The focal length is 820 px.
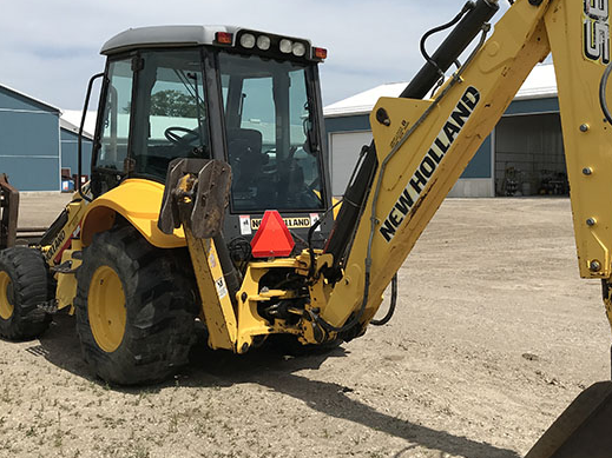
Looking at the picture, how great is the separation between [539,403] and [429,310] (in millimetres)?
3518

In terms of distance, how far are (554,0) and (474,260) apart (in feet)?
33.4

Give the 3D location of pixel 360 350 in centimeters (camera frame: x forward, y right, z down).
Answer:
(709, 47, 105)

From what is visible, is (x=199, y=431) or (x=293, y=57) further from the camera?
(x=293, y=57)

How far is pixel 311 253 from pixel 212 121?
3.95 ft

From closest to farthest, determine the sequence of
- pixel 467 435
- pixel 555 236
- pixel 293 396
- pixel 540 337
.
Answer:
pixel 467 435 < pixel 293 396 < pixel 540 337 < pixel 555 236

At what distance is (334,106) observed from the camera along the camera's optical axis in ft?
135

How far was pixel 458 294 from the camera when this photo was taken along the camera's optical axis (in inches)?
402

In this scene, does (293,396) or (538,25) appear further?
(293,396)

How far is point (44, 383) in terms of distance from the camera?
6.15 meters

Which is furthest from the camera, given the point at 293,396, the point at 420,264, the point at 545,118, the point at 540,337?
the point at 545,118

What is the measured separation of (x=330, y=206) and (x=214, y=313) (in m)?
1.36

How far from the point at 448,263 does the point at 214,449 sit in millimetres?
9430

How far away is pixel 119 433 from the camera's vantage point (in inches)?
198

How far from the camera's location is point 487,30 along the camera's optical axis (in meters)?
4.42

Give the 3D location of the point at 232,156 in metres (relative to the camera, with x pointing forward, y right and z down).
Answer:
(6.00, -0.53, -0.54)

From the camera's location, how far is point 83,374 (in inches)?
251

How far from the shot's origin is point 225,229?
5806 millimetres

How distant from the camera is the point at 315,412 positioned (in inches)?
212

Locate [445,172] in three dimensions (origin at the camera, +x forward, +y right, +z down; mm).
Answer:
(4594, 790, -321)

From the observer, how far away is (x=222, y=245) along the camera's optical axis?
18.4 ft

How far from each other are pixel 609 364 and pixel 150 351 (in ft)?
11.9

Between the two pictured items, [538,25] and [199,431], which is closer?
[538,25]
